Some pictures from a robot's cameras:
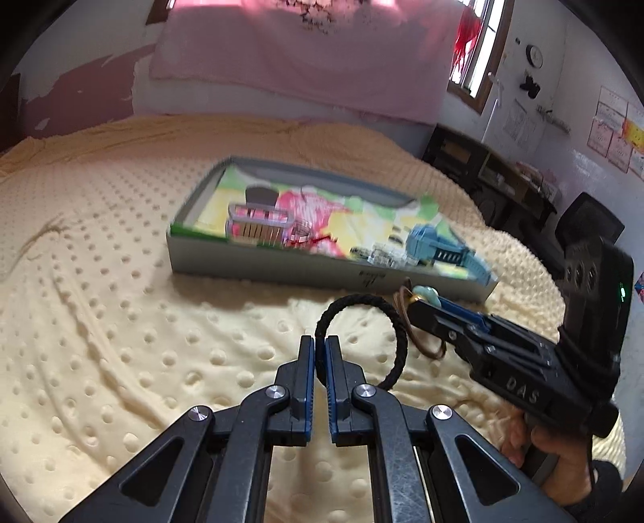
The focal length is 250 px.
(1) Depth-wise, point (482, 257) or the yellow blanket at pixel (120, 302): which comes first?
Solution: Going with the yellow blanket at pixel (120, 302).
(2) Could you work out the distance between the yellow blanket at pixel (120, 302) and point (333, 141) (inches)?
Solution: Best guess: 31.4 inches.
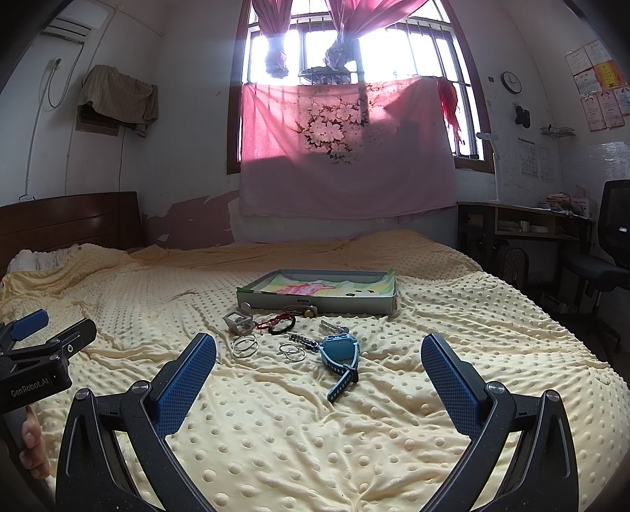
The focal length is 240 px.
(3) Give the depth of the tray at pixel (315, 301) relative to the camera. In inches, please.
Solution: 18.8 inches.
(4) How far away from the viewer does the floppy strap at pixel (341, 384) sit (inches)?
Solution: It's 10.3 inches away.
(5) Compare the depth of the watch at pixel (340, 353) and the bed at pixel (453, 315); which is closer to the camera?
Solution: Going with the watch.
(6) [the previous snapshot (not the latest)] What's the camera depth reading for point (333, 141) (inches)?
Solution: That's 29.1 inches.
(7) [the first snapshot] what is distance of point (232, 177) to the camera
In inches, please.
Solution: Around 12.8 inches.
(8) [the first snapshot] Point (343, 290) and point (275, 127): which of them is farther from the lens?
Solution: That's point (275, 127).
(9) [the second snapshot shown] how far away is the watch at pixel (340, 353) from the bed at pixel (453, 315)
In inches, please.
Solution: It comes to 9.4 inches.
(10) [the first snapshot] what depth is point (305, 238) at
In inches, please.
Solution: It's roughly 10.1 inches from the lens.
